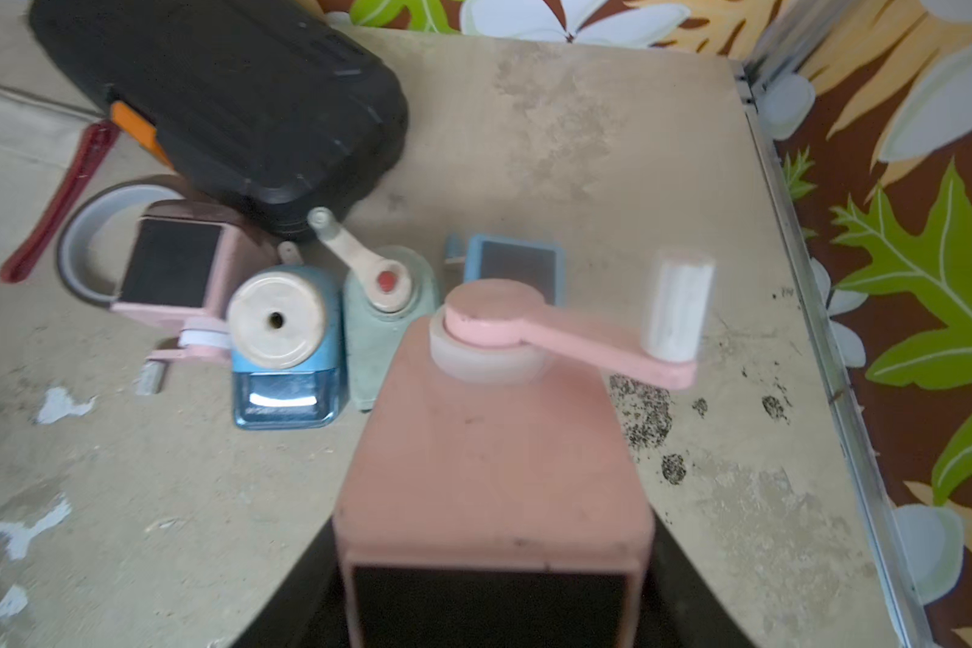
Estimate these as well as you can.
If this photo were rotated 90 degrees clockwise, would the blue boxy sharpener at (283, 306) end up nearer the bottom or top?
top
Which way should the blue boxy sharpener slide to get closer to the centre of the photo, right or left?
right
